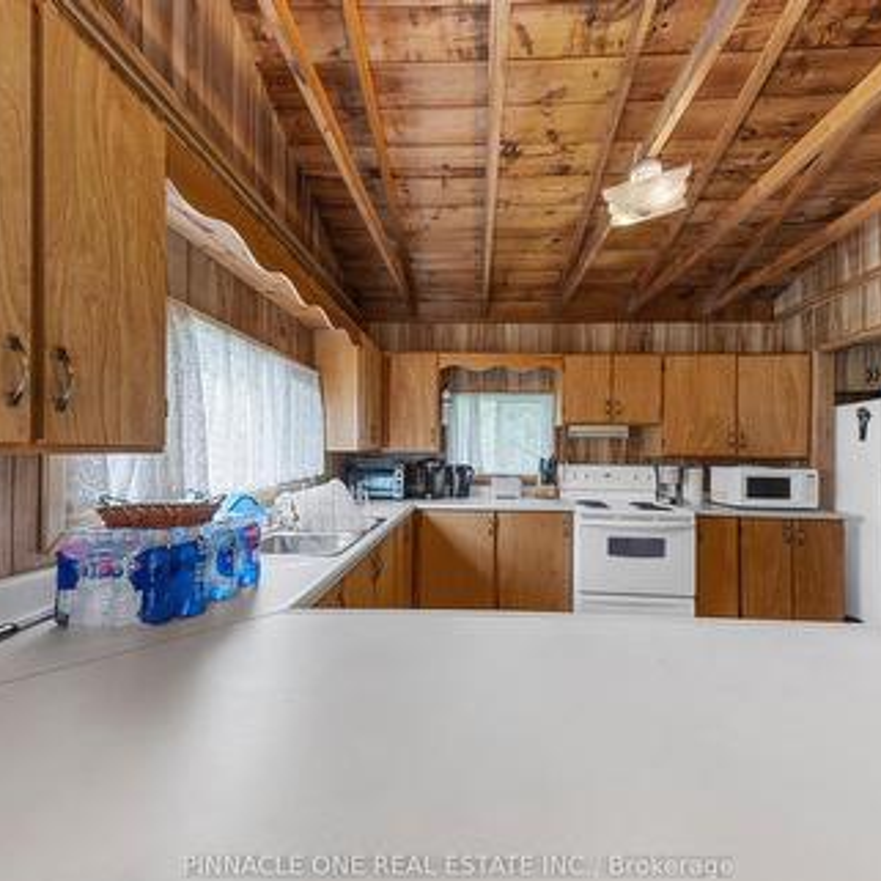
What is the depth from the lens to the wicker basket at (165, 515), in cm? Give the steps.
Edge pixels: (98, 515), (215, 513)
Physical size parallel to the image plane ≈ 29.2 cm
Size in the image = √((215 − 98)² + (515 − 513)²) = 117 px
Focal length ≈ 530 px
Distance = focal length × physical size ÷ size in the image = 530 × 29.2 ÷ 117 = 132.3 cm
